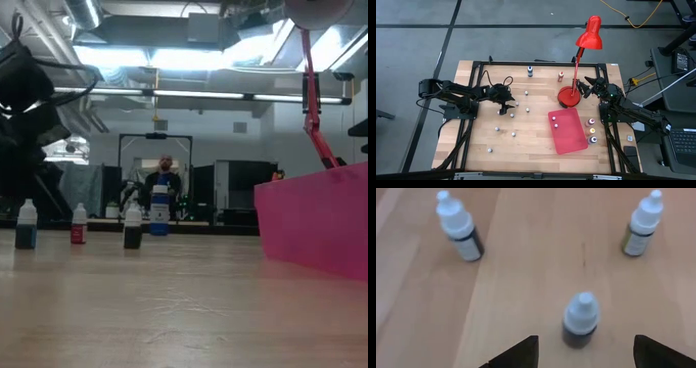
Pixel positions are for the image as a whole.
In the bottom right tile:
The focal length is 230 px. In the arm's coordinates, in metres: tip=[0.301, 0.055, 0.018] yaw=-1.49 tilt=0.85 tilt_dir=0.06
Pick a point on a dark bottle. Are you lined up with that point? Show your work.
Dark bottle: at (580, 316)
Spot straight below the gripper: (584, 361)
Offset right in the picture ≈ -0.004 m
Offset up in the picture ≈ 0.011 m
Picture right, in the arm's axes = (cos(yaw), sin(yaw)) = (cos(-1.49), sin(-1.49)) = (0.081, -0.997)
Picture up, in the arm's axes = (-sin(yaw), cos(yaw)) = (0.997, 0.081)
Move = offset right · picture right + offset up · picture up = -0.004 · (0.081, -0.997) + 0.011 · (0.997, 0.081) = (0.011, 0.005) m
New position = tip + move = (0.301, 0.055) + (0.011, 0.005) = (0.312, 0.060) m
Length of the move = √(0.011² + 0.005²) = 0.012 m
Lined up (within 0.02 m)? 0.012 < 0.02, so yes
